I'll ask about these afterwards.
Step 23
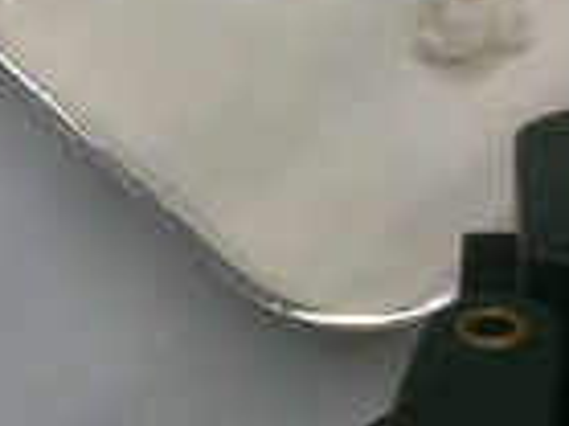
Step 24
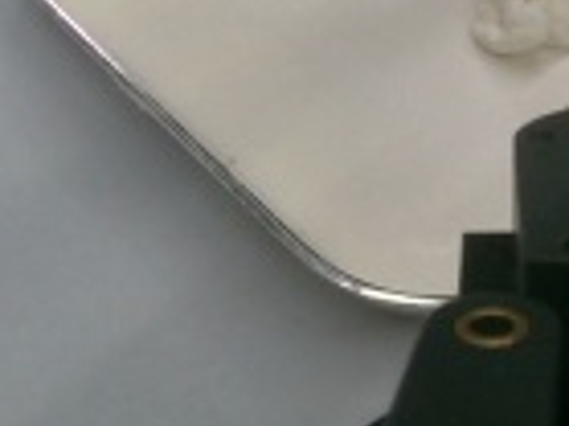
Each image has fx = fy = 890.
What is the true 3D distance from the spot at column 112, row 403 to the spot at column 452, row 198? 0.068 m.
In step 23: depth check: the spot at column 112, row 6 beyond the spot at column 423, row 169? Yes.
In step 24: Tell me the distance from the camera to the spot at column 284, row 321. 0.161 m.
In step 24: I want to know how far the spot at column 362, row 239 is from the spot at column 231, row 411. 0.038 m.
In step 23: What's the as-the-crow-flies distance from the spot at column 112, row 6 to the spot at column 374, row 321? 0.106 m.
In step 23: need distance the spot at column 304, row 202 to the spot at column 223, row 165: 0.019 m.
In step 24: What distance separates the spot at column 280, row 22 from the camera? 0.199 m.
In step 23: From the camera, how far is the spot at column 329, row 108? 0.186 m.
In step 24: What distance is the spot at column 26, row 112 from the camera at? 0.191 m.
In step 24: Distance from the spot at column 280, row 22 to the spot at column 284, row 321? 0.071 m.
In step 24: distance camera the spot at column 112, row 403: 0.156 m.
